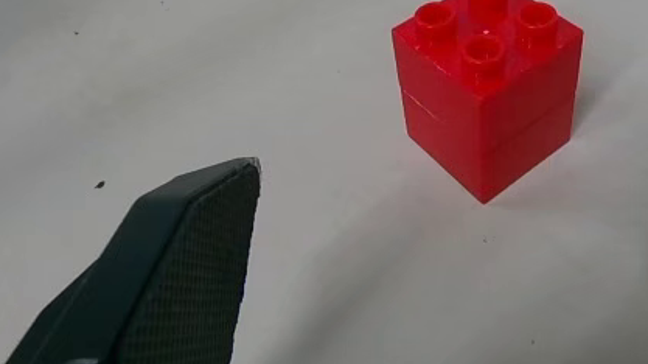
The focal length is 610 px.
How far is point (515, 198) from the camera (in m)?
0.148
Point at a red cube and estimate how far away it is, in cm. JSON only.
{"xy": [488, 56], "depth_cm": 13.1}
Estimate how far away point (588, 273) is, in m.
0.132
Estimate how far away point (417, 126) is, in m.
0.156
